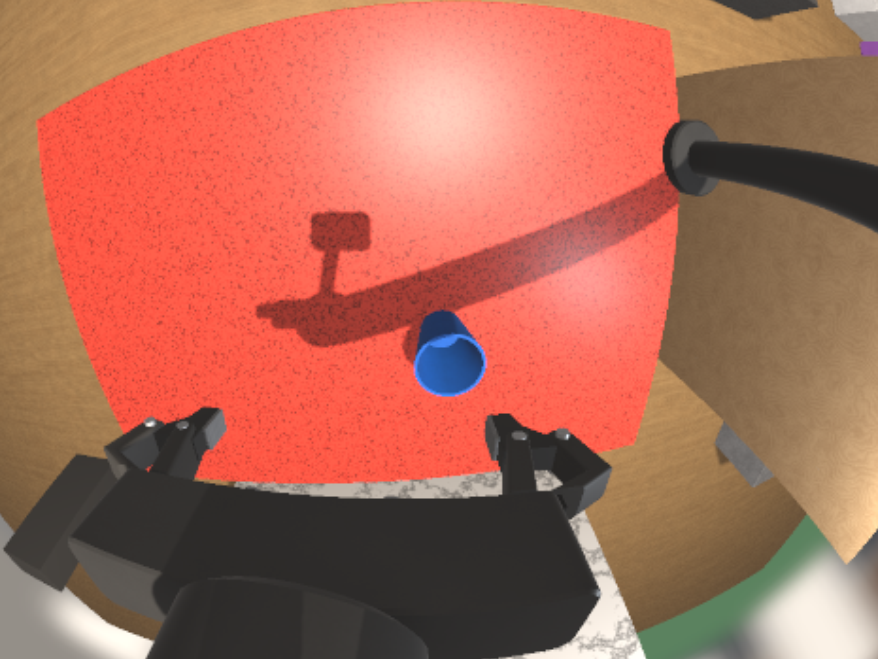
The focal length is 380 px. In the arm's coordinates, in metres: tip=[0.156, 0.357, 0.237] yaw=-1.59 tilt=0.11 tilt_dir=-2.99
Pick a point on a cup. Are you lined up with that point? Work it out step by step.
Cup: at (448, 357)
Spot straight below the gripper: (380, 253)
Gap right in the picture ≈ 0.069 m
Gap up in the picture ≈ -0.106 m
Picture right, in the arm's axes = (cos(yaw), sin(yaw)) = (cos(-1.59), sin(-1.59)) = (-0.019, -1.000)
Picture up, in the arm's axes = (-sin(yaw), cos(yaw)) = (1.000, -0.019)
Move = gap right × picture right + gap up × picture up = 0.069 × (-0.019, -1.000) + (-0.106) × (1.000, -0.019) = (-0.107, -0.067) m
Goal = tip + move = (0.156, 0.357) + (-0.107, -0.067) = (0.049, 0.290) m
Distance to move = √((-0.107)² + (-0.067)²) = 0.126 m
Lined up (within 0.02 m)? 0.126 ≥ 0.02, so no
